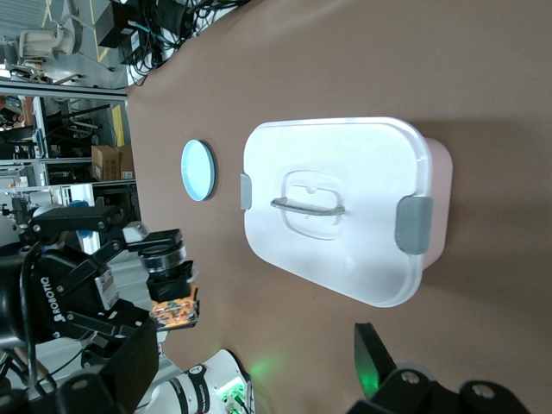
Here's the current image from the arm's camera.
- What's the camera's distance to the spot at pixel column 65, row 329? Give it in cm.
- approx. 27.5 centimeters
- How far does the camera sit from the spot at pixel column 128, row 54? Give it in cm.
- approx. 125.8 centimeters
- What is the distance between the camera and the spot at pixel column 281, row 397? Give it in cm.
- approx. 86.7 centimeters
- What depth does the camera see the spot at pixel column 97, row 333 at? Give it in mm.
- approx. 283 millimeters
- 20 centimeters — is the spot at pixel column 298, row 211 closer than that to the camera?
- no
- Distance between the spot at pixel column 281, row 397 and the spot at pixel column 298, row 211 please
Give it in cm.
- approx. 63.9 centimeters
